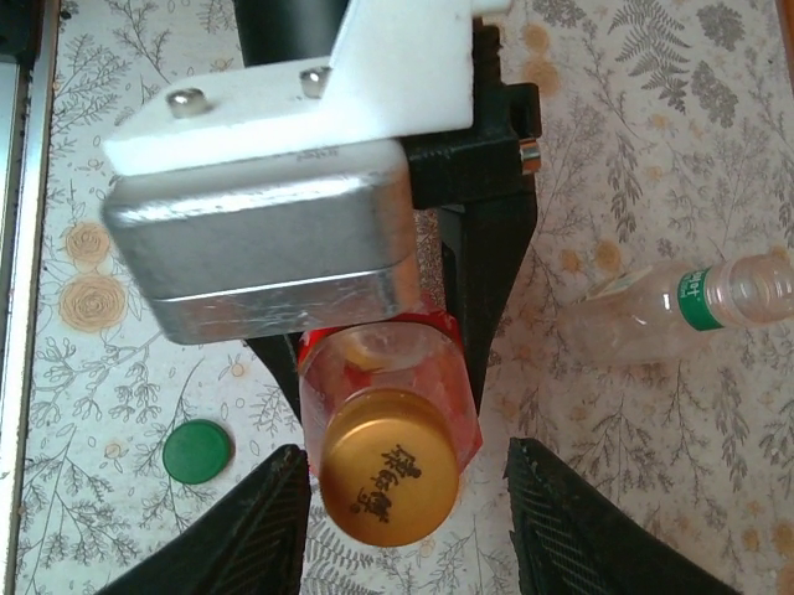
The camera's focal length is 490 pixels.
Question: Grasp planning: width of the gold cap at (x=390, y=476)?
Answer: 0.027 m

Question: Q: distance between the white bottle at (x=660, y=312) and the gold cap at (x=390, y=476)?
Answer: 0.270 m

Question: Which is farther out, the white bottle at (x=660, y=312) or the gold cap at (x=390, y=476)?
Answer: the white bottle

